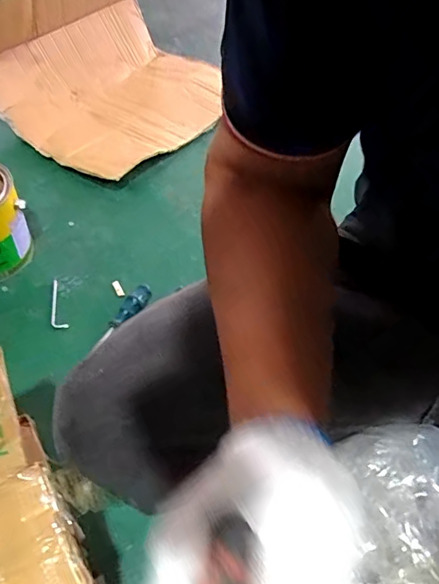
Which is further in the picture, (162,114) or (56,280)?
(162,114)

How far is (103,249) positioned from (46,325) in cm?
19.4

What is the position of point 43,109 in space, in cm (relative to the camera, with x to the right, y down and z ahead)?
(-41.3, -42.7, 112.1)

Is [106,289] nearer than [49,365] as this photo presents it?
No

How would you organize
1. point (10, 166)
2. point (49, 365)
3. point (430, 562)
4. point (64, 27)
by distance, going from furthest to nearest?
point (64, 27) > point (10, 166) > point (49, 365) > point (430, 562)

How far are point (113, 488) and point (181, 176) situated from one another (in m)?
0.737

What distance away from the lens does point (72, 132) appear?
3.752ft

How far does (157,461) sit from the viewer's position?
0.422m

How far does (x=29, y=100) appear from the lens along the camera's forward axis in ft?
3.614

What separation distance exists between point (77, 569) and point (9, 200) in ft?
1.900

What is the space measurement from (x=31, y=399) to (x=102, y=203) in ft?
1.405

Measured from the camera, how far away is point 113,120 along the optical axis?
3.801 ft

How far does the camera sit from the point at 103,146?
1.088 meters

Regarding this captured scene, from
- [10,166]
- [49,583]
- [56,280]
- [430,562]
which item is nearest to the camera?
[430,562]

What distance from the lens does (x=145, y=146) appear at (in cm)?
109.3

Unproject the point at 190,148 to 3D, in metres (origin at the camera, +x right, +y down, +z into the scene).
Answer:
(-0.068, -0.322, 1.101)

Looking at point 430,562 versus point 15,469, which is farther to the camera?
point 15,469

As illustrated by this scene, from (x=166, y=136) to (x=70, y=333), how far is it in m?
0.560

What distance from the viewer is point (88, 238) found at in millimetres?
916

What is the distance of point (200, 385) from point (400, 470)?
166mm

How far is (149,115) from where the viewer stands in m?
1.169

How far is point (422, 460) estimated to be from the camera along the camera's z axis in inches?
13.24

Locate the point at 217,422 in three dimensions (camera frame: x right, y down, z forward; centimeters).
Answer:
(-0.2, 11.2, 41.3)
